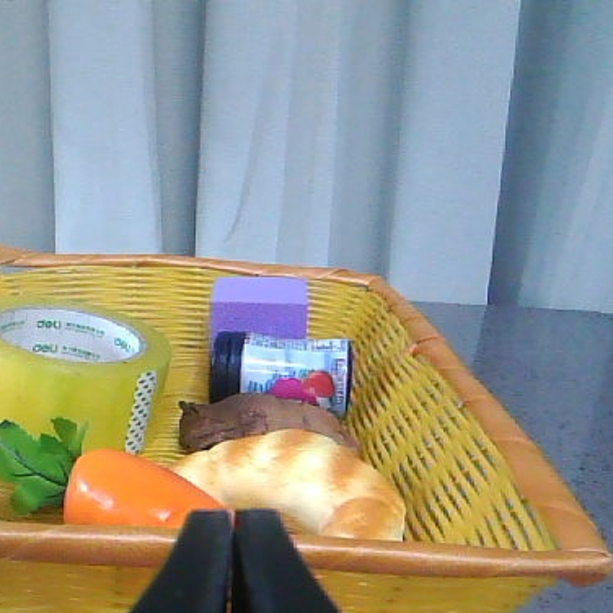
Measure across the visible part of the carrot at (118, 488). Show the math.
Actual span ≈ 5.3 cm
Edge pixels: (68, 485), (208, 494)
Span in the image = √((208 - 68)² + (494 - 485)²) = 140 px
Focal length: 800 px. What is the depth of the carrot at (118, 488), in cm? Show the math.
Distance = focal length × actual span / span in the image = 800 × 5.3 / 140 = 30.3 cm
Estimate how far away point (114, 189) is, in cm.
67.5
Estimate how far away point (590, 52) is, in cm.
64.4
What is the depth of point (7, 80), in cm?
66.7
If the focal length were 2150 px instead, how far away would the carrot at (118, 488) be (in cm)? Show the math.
Distance = focal length × actual span / span in the image = 2150 × 5.3 / 140 = 81.4 cm
